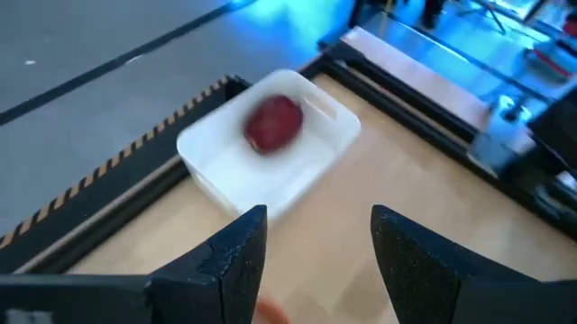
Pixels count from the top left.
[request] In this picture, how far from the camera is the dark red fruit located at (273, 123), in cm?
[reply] approx. 38.3 cm
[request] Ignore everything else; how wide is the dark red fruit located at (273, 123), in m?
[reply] approx. 0.083 m
